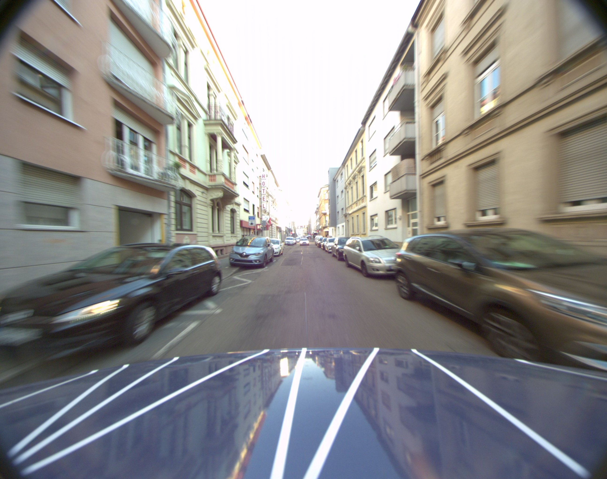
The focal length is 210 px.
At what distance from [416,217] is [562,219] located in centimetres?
709

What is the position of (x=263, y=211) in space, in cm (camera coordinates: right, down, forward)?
(-596, -446, 3101)

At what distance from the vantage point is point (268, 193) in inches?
1374

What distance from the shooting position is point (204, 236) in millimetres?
12510

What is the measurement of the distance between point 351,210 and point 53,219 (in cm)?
2515

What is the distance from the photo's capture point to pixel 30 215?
499 centimetres

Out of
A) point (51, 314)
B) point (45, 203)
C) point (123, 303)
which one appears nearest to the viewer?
point (51, 314)

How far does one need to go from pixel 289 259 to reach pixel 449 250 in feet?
41.1

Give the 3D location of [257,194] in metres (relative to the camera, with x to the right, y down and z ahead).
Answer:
(-6.10, -6.10, 27.55)

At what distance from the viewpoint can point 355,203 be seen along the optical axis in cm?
2496

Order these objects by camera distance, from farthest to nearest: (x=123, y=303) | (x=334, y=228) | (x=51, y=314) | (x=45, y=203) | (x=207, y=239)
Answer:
(x=334, y=228) > (x=207, y=239) > (x=45, y=203) > (x=123, y=303) > (x=51, y=314)

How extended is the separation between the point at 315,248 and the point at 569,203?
23693 mm

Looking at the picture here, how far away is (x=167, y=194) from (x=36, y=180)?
398 centimetres

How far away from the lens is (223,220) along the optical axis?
15.3 meters

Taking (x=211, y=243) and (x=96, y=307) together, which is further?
(x=211, y=243)

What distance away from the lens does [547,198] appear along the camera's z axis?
206 inches

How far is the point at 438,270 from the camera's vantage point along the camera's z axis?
3738mm

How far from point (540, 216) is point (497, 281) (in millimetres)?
4656

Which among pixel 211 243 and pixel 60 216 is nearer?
pixel 60 216

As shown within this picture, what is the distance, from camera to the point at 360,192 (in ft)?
74.1

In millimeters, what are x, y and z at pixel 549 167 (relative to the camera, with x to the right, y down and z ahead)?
(5940, -1800, 5171)

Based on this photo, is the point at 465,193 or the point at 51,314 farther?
the point at 465,193

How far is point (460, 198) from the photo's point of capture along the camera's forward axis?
26.7 feet
